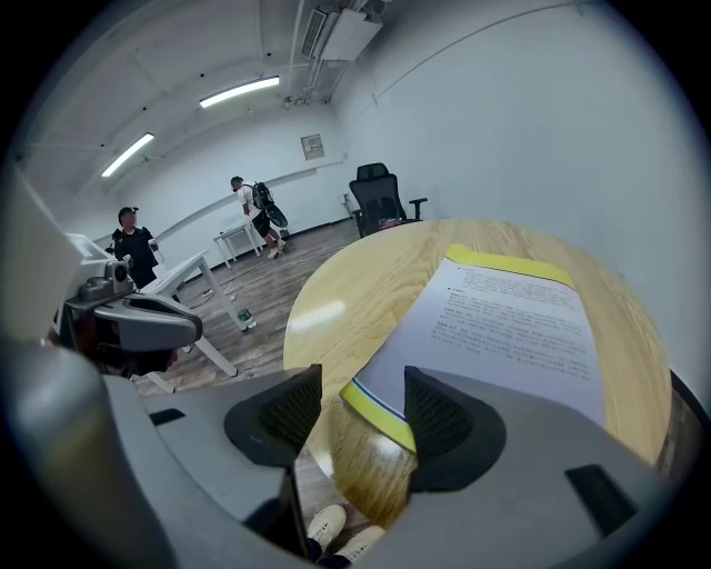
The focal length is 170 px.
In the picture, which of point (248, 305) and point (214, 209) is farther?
point (214, 209)

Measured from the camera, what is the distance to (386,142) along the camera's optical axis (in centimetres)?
200.5

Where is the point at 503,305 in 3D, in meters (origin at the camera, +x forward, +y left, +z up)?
(0.131, -0.140, -0.016)

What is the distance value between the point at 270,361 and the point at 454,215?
222.2cm

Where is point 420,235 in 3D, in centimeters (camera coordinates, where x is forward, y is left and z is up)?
(36.6, -14.5, 12.5)

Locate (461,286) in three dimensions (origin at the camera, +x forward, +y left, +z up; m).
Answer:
(0.167, -0.114, 0.003)

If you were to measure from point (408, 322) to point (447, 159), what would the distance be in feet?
6.627

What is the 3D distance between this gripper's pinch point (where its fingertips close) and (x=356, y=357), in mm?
38

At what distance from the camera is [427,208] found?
77.44 inches

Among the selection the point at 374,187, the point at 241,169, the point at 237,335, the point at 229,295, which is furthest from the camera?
the point at 241,169

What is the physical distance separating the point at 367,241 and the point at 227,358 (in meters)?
1.489

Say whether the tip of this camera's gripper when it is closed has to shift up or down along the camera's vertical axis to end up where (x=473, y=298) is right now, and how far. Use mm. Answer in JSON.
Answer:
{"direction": "up", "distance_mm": 43}

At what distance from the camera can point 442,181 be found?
1547 millimetres

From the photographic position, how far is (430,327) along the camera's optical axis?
0.136 metres

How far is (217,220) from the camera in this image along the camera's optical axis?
117.36 inches

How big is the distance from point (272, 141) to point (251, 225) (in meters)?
1.891

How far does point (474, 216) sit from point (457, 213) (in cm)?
22.7

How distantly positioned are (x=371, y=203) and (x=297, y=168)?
280.6cm

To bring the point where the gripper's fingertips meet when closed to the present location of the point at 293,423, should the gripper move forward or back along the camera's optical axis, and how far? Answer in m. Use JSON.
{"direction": "back", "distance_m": 0.039}

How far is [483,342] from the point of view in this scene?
109mm

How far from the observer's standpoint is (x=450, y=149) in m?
1.256

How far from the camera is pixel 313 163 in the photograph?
322.9cm

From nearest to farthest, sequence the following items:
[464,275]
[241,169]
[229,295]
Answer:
[464,275] → [229,295] → [241,169]

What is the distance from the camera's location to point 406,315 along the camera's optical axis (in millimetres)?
159

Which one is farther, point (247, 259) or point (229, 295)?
point (247, 259)

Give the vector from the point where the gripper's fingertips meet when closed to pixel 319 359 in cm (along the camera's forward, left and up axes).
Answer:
(4.2, 3.0, -1.4)

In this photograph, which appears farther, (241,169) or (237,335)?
(241,169)
